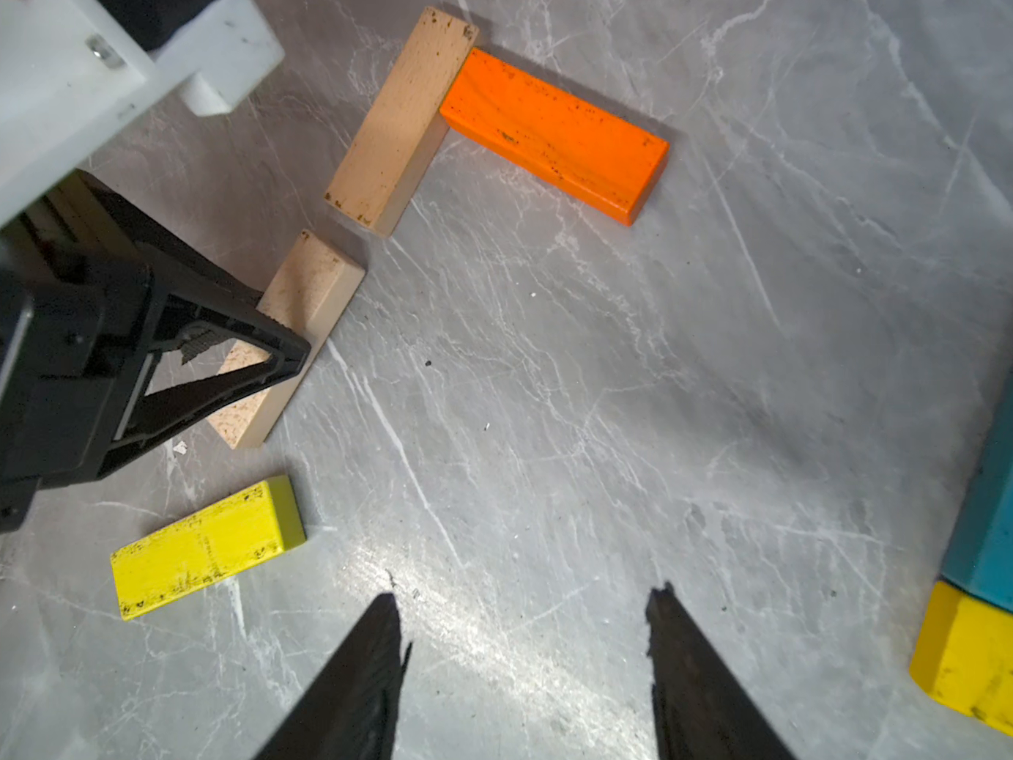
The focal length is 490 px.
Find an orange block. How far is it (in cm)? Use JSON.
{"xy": [552, 135], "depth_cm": 19.1}
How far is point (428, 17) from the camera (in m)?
0.212
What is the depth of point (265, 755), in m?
0.061
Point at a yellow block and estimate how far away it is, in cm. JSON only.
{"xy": [209, 546], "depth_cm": 21.4}
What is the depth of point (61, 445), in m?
0.130
